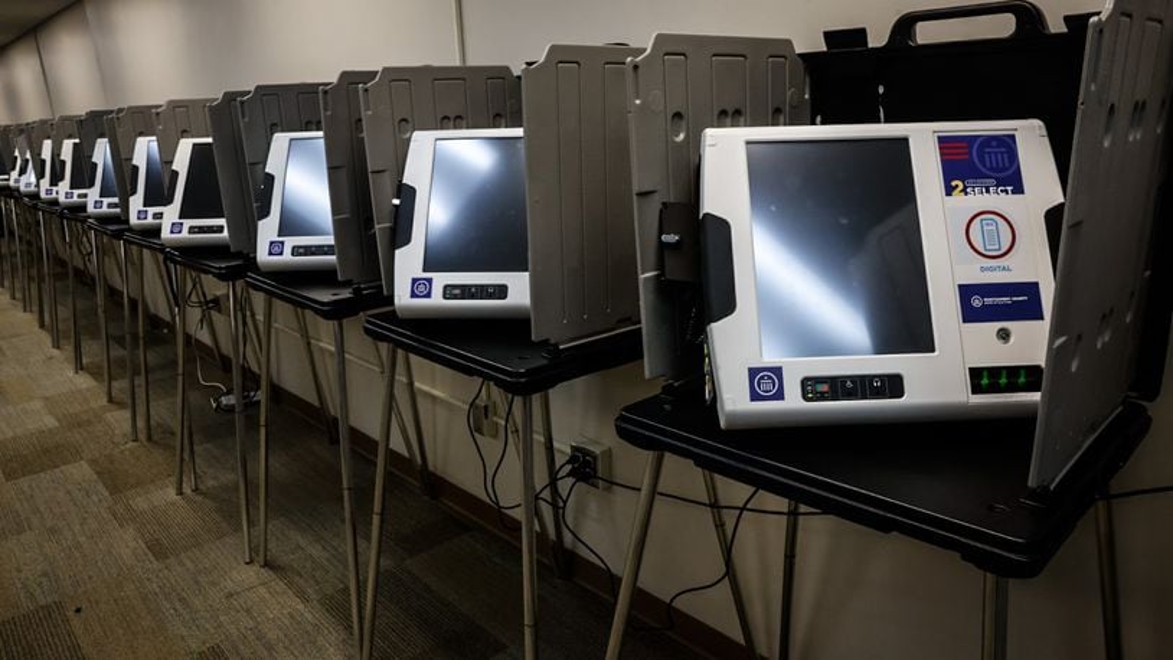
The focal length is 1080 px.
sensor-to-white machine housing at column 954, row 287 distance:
1.29 metres
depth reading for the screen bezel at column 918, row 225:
1.31 metres
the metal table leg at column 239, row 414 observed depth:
2.73 metres
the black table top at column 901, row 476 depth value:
1.18 metres
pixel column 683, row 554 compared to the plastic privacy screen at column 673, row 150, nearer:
The plastic privacy screen at column 673, row 150
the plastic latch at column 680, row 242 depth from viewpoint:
1.39 metres
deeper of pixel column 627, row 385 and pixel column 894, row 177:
Pixel column 627, row 385
